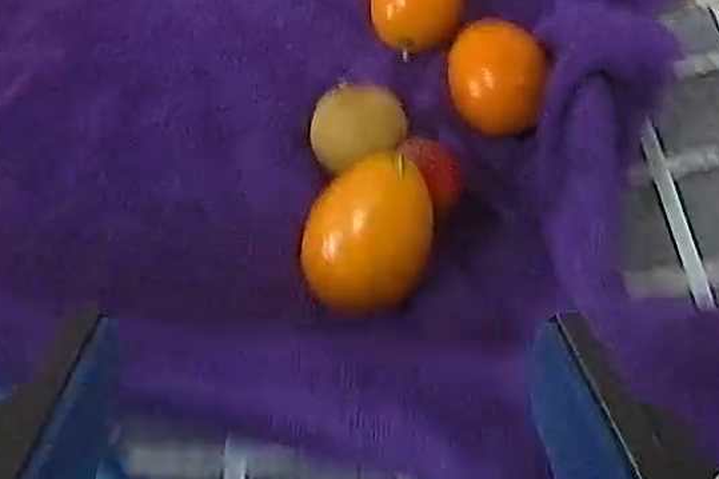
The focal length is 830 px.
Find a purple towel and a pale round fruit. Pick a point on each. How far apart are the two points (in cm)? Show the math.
Purple towel: pixel (151, 78), depth ≈ 28.2 cm
Pale round fruit: pixel (358, 124), depth ≈ 23.1 cm
Gap across the image ≈ 7.1 cm
Depth gap = 28.2 - 23.1 = 5.1 cm
Distance = sqrt(gap across the image^2 + depth gap^2) = sqrt(7.1^2 + 5.1^2) = 8.7 cm
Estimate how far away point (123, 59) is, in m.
0.291
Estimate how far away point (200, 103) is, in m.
0.271
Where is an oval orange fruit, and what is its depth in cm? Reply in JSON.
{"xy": [368, 230], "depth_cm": 20.0}
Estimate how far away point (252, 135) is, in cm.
25.8
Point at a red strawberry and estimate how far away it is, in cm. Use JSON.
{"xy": [436, 171], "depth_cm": 21.9}
